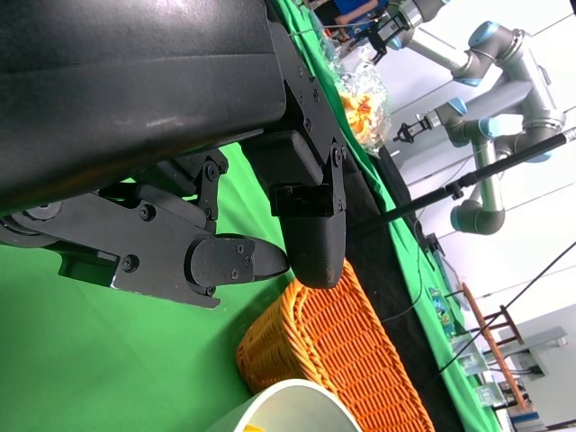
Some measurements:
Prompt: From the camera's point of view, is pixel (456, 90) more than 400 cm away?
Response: no

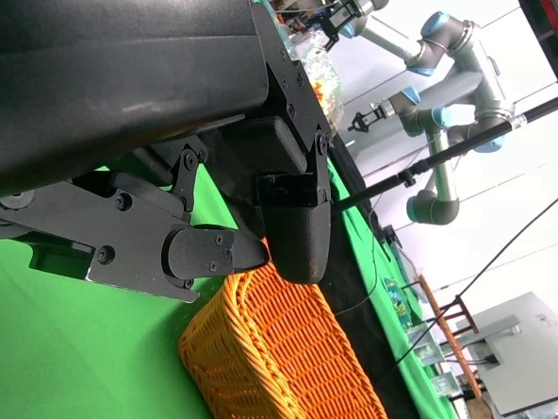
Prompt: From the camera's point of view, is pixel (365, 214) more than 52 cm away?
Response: yes

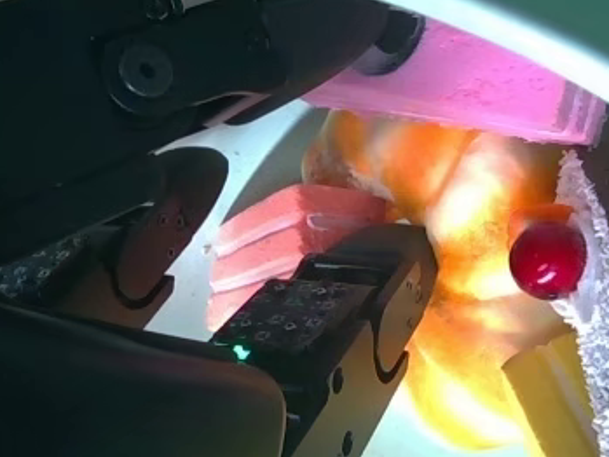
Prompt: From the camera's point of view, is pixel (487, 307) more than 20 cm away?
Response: no

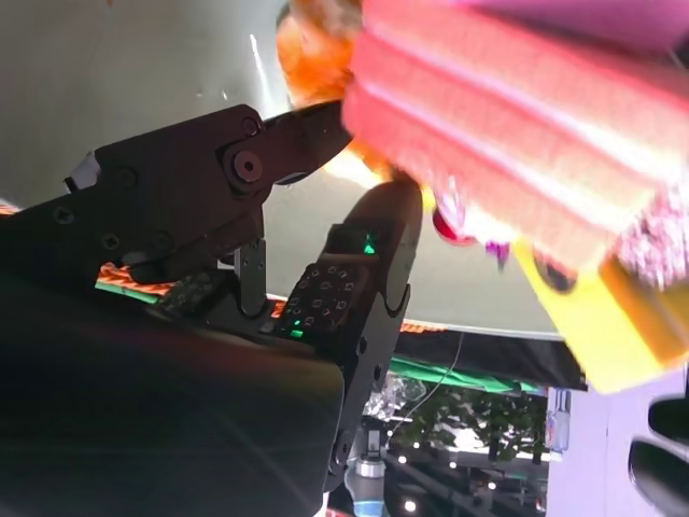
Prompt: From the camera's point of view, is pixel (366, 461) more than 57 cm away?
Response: yes

